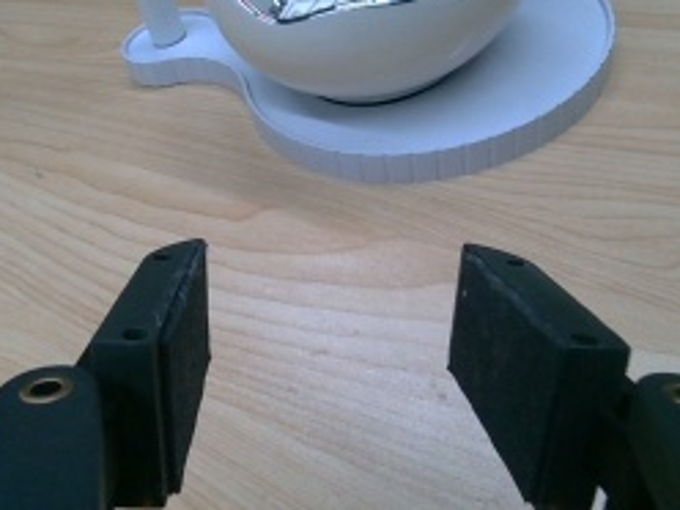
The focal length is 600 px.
What's the distance to pixel (75, 387) from the camera position? Reply in plain English. The estimated depth of pixel (75, 387) from the camera is 67 millimeters.
What's the distance to the bowl near (363, 23) from the camera position? Reply in plain English. The estimated depth of the bowl near (363, 23) from the camera is 203 millimeters.
What's the distance to pixel (610, 294) from the camera position? Reply in plain English. The estimated depth of pixel (610, 294) from the camera is 197 millimeters.
What's the distance to pixel (429, 382) from the camera position? Reply in plain English. The estimated depth of pixel (429, 382) from the camera is 187 millimeters.
What's the distance to pixel (80, 319) from the camera position? Reply in plain English. The estimated depth of pixel (80, 319) from the camera is 228 millimeters.
What's the distance to pixel (108, 272) from the camera position? Reply in plain English. The estimated depth of pixel (108, 272) from the camera is 242 millimeters.
how far apart pixel (667, 237) and the bowl near (363, 23)
Reply in plain English. Straight-line distance, pixel (667, 237) to the bowl near (363, 23): 123 millimeters.
Report the depth value at pixel (667, 237). Reply in plain English. From where the picture was taken, pixel (667, 237) is about 207 millimeters away.
